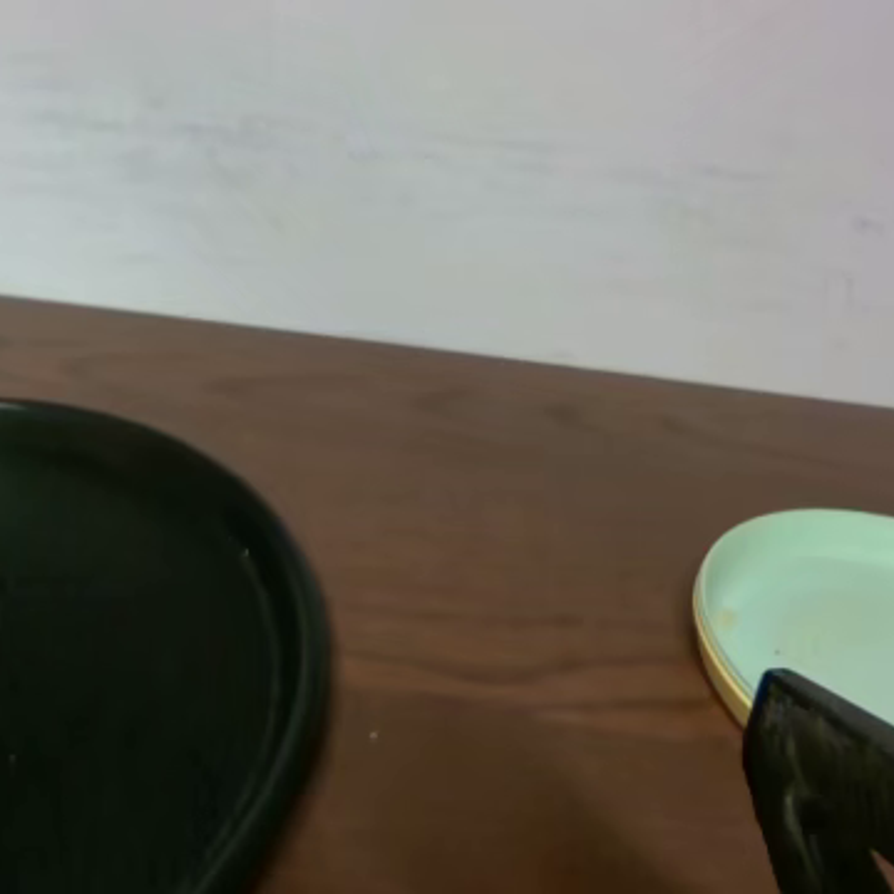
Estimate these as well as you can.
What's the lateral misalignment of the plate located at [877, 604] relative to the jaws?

The arm's lateral step to align the jaws with the plate located at [877, 604] is 25.3 centimeters to the right.

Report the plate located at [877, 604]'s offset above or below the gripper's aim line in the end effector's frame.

The up/down move of the end effector in its own frame that lines it up with the plate located at [877, 604] is 15.4 centimeters down.

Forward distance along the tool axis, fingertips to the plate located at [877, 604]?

For the fingertips to be even with the plate located at [877, 604], the arm must advance 24.2 centimeters.

